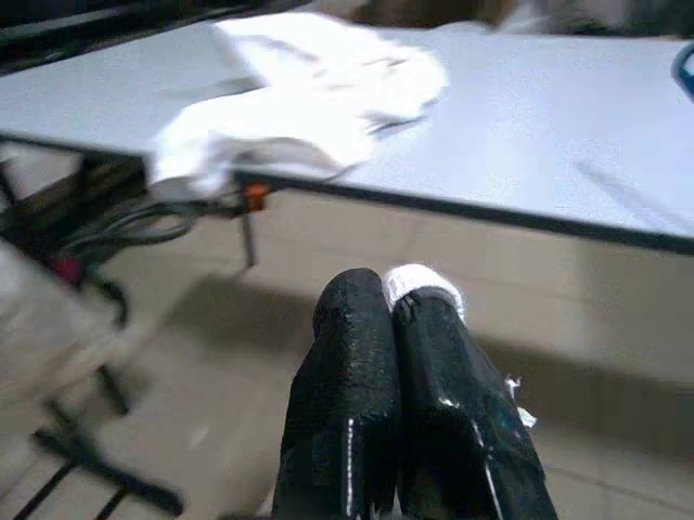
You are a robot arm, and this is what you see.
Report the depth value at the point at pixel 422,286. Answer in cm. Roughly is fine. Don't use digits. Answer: Eight centimetres
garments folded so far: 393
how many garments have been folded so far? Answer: 393 garments have been folded so far.
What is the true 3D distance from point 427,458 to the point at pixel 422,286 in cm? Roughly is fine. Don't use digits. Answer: Three centimetres
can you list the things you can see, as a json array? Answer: ["white cloth", "table", "gripper fingers", "tiled floor", "dark cable", "blue object at the edge"]
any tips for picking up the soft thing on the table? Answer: pinch a loose fold of the white cloth and lift it slowly so it doesn't drag or snag.
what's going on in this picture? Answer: a dark gripper is pointing toward a pale table with a crumpled white cloth on it, over a tiled floor.
